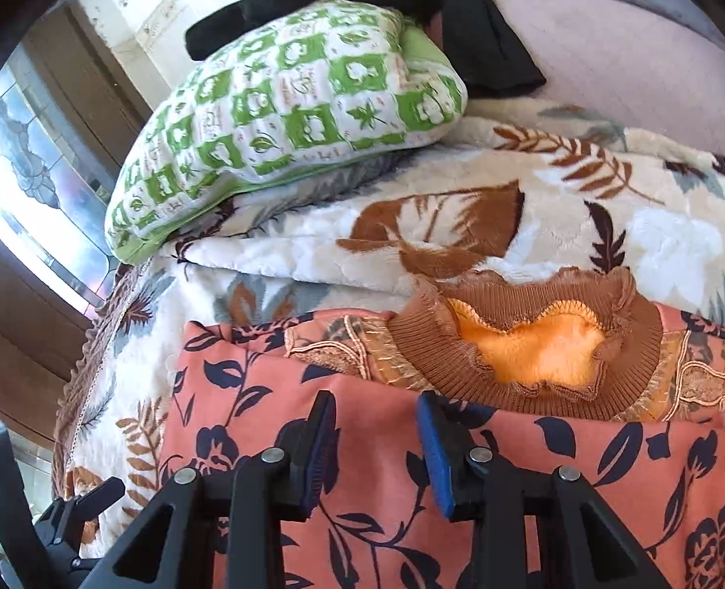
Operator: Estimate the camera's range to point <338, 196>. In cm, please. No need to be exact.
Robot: about 28 cm
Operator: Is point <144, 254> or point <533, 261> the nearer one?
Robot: point <533, 261>
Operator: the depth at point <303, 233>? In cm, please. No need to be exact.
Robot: about 24 cm
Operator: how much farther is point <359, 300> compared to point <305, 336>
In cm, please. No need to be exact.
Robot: about 3 cm
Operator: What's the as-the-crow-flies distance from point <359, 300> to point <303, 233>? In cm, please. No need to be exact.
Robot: about 9 cm
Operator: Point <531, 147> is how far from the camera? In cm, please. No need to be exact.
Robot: about 23 cm
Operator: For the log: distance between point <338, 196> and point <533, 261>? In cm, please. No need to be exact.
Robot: about 18 cm
